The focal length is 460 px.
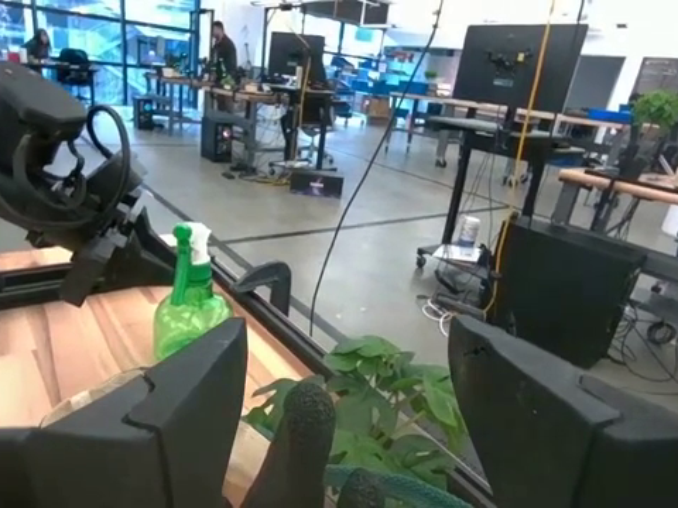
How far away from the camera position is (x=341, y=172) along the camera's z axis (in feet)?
15.08

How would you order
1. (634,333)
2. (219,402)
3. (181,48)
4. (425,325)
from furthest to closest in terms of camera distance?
(181,48)
(634,333)
(425,325)
(219,402)

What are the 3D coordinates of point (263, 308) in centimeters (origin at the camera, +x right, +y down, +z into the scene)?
(-10.0, 7.1, 59.7)

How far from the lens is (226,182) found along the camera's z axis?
4.35 m

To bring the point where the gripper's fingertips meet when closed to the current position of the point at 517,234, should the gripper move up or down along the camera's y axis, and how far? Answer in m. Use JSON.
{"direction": "up", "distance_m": 0.107}

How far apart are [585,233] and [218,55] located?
13.035 feet

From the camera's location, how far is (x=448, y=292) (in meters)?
2.74

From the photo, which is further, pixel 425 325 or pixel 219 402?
pixel 425 325

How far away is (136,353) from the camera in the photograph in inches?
19.32

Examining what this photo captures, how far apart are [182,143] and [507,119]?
4373mm

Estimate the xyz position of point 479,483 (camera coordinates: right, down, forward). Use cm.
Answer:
(11.1, 18.2, 36.9)

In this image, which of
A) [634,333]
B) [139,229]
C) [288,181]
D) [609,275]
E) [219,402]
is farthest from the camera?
[288,181]

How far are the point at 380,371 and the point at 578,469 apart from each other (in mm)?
261

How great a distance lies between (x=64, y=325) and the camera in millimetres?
517

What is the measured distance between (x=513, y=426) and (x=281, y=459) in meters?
0.12

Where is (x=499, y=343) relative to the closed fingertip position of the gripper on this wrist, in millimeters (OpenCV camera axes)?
(27, -2, -20)

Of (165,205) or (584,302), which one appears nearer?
(584,302)

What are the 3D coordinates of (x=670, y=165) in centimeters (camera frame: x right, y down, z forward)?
(165.7, -44.3, 239.6)

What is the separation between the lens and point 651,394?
2083 millimetres

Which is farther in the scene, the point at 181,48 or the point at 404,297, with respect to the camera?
the point at 181,48

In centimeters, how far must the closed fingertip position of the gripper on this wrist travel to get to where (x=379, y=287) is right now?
261.9

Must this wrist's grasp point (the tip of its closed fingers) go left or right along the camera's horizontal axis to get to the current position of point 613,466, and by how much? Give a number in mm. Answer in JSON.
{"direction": "right", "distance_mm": 31}

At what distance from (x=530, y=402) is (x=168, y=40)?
591.9cm

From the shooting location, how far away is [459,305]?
2.53 meters

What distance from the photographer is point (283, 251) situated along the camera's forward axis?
299.5 cm

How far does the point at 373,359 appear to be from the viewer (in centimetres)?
32.4

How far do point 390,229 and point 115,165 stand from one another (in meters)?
3.38
